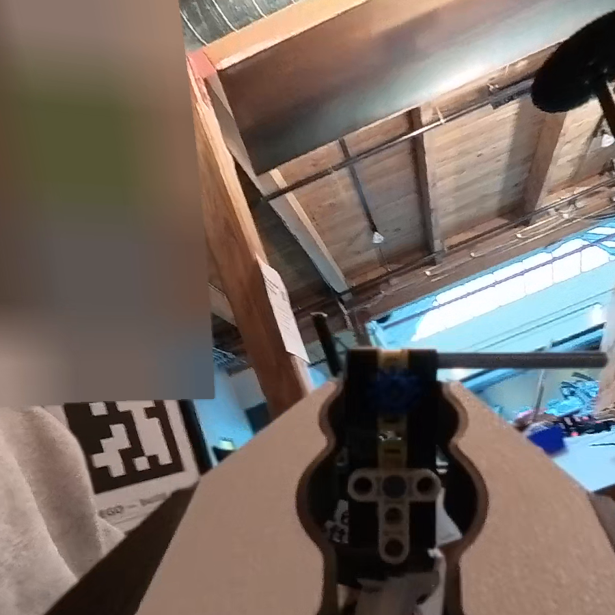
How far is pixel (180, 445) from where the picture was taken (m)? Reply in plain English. Relative to the camera, pixel (180, 445) sits at a depth of 0.917 metres.
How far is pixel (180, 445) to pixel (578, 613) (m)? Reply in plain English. Going straight from pixel (180, 445) to pixel (578, 613) covers 0.910 metres.
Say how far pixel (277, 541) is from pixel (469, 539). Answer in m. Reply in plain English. The distance from pixel (277, 541) to pixel (469, 539) is 0.030 metres.
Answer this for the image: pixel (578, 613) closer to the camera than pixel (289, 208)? yes
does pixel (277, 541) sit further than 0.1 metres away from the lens no
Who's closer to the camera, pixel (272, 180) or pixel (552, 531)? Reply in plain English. When pixel (272, 180) and pixel (552, 531) are compared by distance to the camera, the closer is pixel (552, 531).
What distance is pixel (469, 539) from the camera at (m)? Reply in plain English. Looking through the camera, pixel (469, 539) is about 0.077 metres away.
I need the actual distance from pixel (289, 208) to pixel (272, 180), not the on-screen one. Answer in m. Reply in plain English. A straight line from pixel (289, 208) to pixel (272, 180) would be 0.431 metres long.
